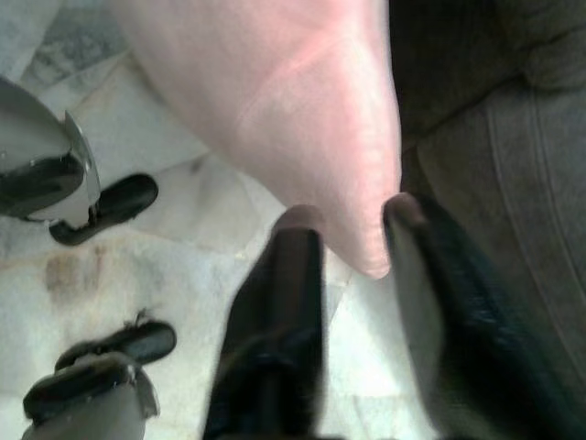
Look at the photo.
In terms of distance to the camera, between the surface at <385, 360> and the surface at <548, 288> the larger belongs to the surface at <385, 360>.
The z-distance from the camera to the surface at <70, 337> is 64.4 cm.
Of the surface at <40, 151> and the surface at <374, 395>, the one with the larger depth is the surface at <374, 395>.
Relative to the camera, the surface at <484, 221> sits at a depth of 42.4 cm.
The depth of the surface at <211, 247> is 66.5 cm.
